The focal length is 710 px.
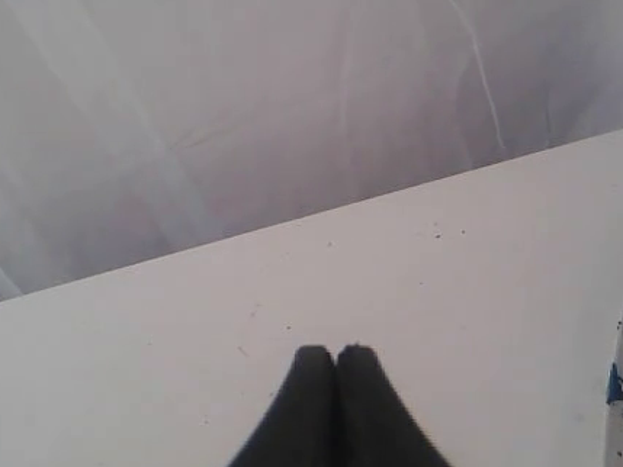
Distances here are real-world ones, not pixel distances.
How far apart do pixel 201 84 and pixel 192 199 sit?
0.13 metres

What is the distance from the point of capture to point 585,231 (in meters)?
0.52

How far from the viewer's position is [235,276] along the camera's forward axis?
0.62 meters

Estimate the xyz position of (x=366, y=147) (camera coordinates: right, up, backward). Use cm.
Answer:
(5.4, 8.5, -69.8)

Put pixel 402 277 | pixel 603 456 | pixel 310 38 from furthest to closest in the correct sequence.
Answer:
pixel 310 38 > pixel 402 277 > pixel 603 456

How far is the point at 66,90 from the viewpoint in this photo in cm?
65.3

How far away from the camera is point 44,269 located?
0.79 meters

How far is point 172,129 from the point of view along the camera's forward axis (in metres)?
0.68

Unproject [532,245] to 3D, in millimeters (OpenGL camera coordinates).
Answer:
(164, -9, -530)

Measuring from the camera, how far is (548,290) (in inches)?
19.39

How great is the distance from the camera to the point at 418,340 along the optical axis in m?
0.50

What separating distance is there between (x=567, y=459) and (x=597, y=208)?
0.21 meters

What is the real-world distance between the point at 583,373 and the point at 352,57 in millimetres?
340

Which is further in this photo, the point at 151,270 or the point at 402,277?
the point at 151,270

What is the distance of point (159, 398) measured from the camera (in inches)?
21.07

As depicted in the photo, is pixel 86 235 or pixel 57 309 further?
pixel 86 235

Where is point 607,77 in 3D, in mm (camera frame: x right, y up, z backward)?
(273, 144, -653)

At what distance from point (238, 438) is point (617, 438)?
235mm

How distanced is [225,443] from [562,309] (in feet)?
0.79

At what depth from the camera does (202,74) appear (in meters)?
0.65

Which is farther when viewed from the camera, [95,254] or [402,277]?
[95,254]

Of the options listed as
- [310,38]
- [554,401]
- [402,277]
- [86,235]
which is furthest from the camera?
[86,235]
